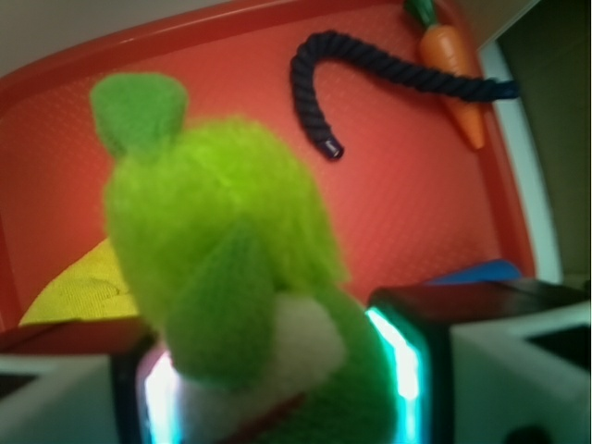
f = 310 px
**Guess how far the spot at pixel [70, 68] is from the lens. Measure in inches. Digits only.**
8.7

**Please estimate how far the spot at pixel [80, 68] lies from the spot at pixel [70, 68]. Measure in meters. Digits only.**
0.007

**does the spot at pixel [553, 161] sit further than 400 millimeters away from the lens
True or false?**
False

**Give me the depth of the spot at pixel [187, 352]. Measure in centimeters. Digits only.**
6.0

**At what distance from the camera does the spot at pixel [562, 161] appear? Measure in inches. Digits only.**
8.5

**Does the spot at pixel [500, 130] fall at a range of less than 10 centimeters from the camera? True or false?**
False

